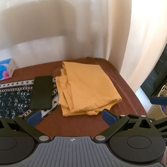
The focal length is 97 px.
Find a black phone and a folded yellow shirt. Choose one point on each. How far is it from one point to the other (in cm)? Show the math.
Black phone: at (41, 92), depth ~ 30.8 cm
Folded yellow shirt: at (86, 88), depth ~ 29.5 cm
Offset across the image ~ 14.3 cm
Depth offset = 30.8 - 29.5 = 1.3 cm
Straight-line distance = sqrt(offset across the image**2 + depth offset**2) = sqrt(14.3**2 + 1.3**2) = 14.4 cm
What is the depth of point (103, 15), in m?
0.32
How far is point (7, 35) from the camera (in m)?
0.29
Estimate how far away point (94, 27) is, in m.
0.36
